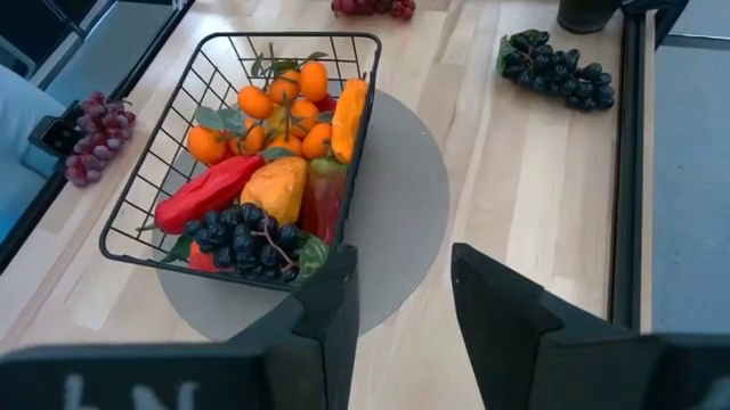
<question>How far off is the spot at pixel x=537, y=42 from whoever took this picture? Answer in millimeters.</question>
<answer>About 462 mm</answer>
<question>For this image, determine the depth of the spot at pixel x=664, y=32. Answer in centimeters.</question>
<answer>About 51.7 cm</answer>
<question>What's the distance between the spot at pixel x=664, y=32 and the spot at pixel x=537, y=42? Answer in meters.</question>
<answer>About 0.218 m</answer>
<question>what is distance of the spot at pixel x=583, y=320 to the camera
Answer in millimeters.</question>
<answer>About 63 mm</answer>
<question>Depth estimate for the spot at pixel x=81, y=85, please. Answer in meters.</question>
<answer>About 1.886 m</answer>
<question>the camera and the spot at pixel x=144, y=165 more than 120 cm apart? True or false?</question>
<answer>False</answer>
